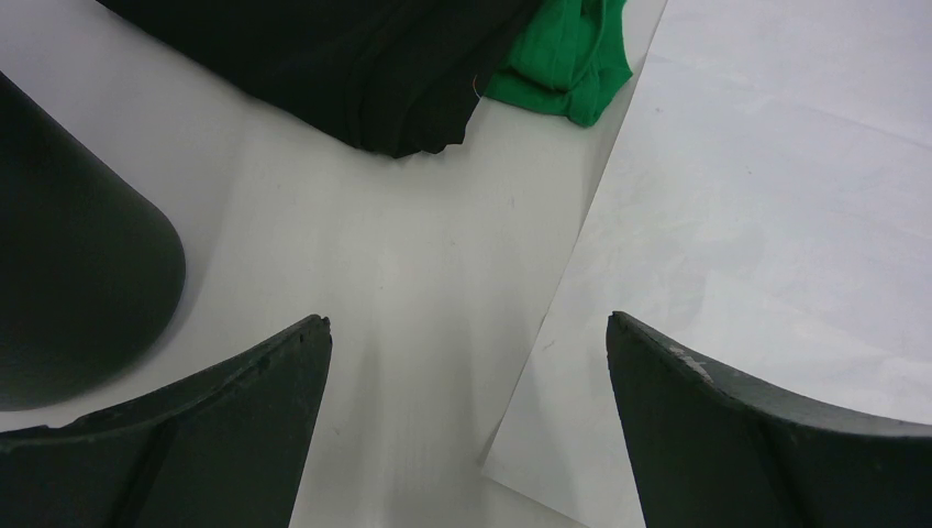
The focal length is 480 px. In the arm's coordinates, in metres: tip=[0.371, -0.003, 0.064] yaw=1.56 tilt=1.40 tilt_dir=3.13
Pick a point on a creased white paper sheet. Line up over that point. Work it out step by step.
Creased white paper sheet: at (755, 242)
Going straight down, the gripper lands at: (467, 373)
Offset right in the picture ≈ 0.137 m
Offset up in the picture ≈ 0.063 m
Picture right, in the arm's axes = (cos(yaw), sin(yaw)) = (cos(1.56), sin(1.56)) = (0.011, 1.000)
Picture up, in the arm's axes = (-sin(yaw), cos(yaw)) = (-1.000, 0.011)
Move = offset right × picture right + offset up × picture up = 0.137 × (0.011, 1.000) + 0.063 × (-1.000, 0.011) = (-0.061, 0.138) m
New position = tip + move = (0.371, -0.003) + (-0.061, 0.138) = (0.310, 0.135) m
Length of the move = √((-0.061)² + 0.138²) = 0.151 m
Lined up already (within 0.02 m)? 0.151 ≥ 0.02, so no
